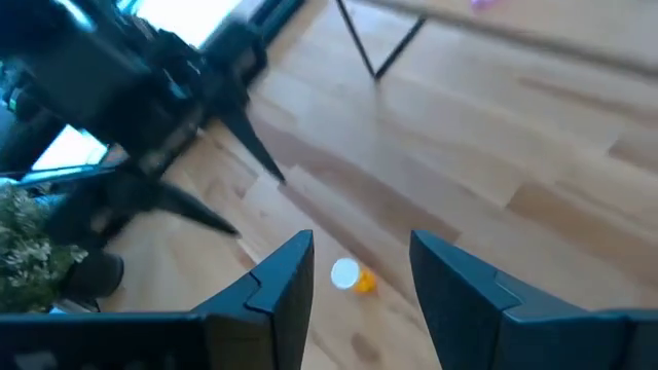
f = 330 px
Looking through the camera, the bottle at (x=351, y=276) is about 12.9 in away.
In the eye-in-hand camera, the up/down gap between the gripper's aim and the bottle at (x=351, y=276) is 5.7 in down.
